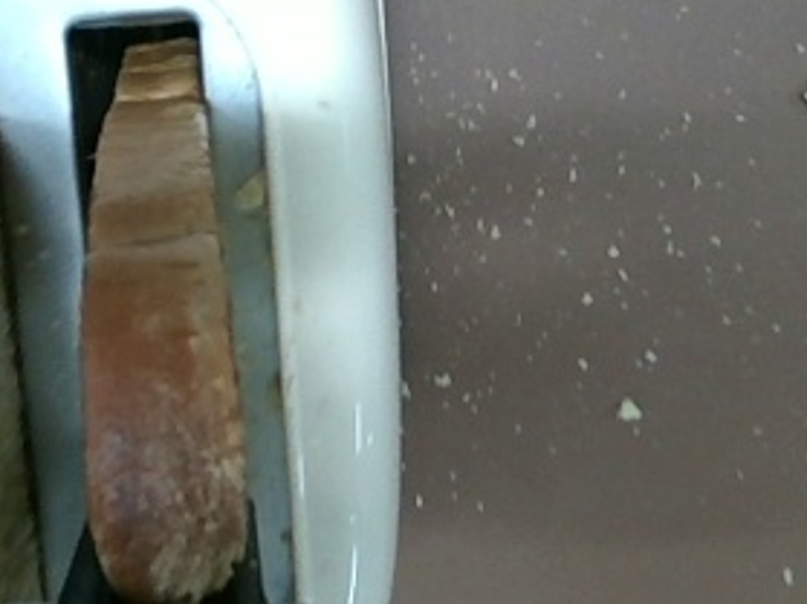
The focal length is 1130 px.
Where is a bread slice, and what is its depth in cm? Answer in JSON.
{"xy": [163, 316], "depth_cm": 13.9}
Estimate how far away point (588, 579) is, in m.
0.382
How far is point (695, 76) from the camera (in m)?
0.354
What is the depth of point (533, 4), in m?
0.355
